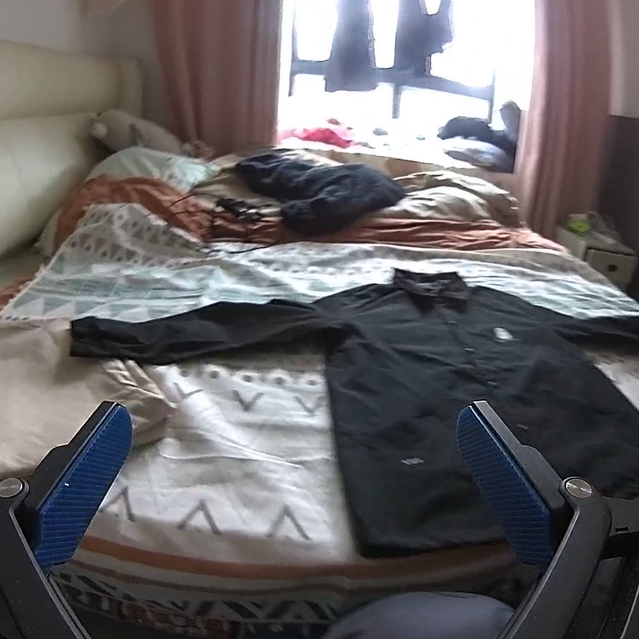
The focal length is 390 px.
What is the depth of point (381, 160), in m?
1.856
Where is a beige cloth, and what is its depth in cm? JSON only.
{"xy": [8, 393], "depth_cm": 39.7}
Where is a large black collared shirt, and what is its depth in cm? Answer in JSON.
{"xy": [416, 345], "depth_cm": 60.9}
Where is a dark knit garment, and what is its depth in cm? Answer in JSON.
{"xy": [321, 199], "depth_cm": 112.0}
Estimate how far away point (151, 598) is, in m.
0.266
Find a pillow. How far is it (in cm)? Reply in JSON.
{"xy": [138, 162], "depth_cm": 119.0}
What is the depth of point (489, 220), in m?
1.317
